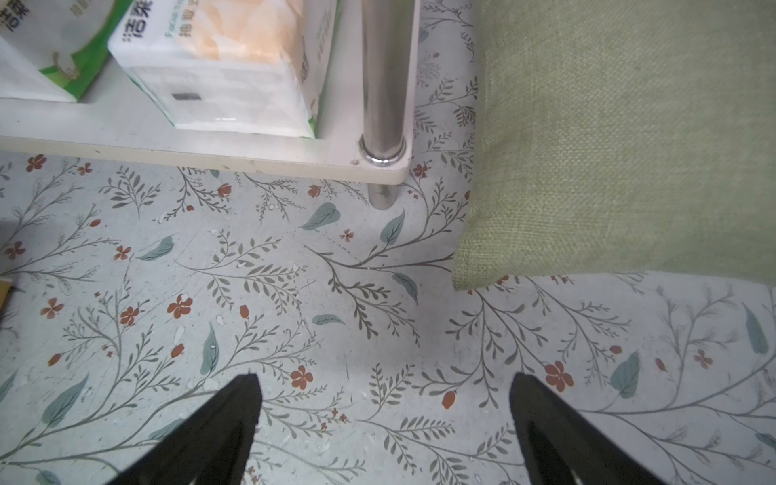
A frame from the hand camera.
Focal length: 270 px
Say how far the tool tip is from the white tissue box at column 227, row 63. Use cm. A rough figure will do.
Distance is 15 cm.
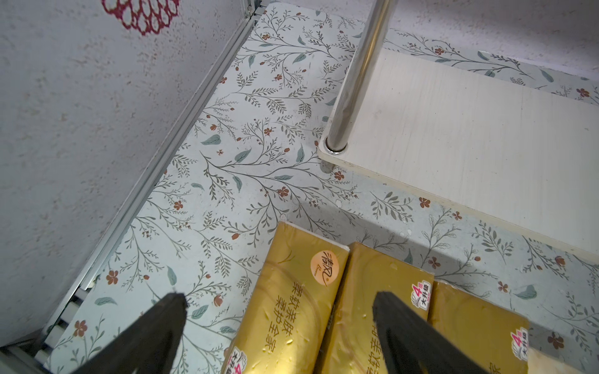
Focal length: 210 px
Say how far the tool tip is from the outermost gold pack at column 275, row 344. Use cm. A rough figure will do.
Distance is 13 cm.
